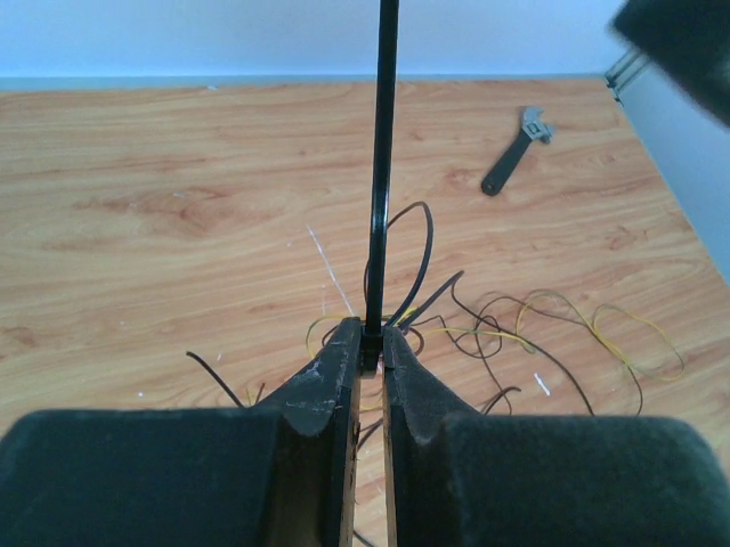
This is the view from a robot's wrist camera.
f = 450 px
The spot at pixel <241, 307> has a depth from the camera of 39.9cm.
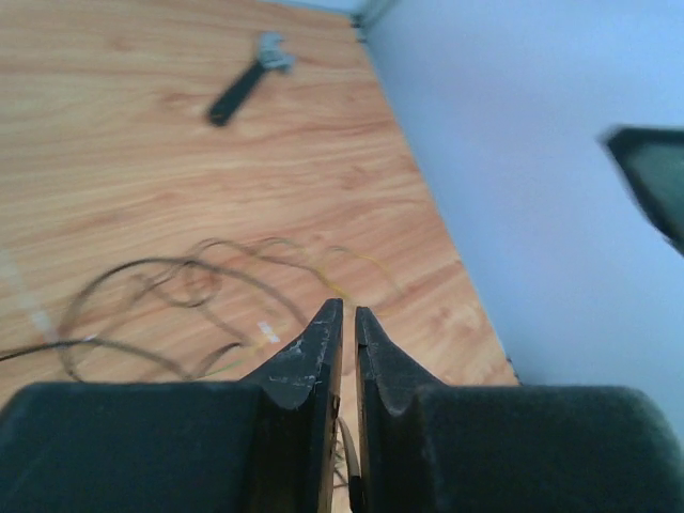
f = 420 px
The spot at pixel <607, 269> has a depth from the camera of 60.8cm.
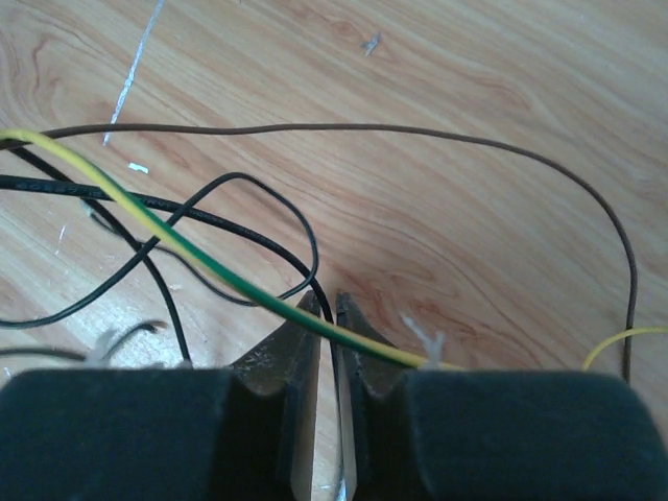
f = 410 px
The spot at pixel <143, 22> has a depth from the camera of 16.7cm.
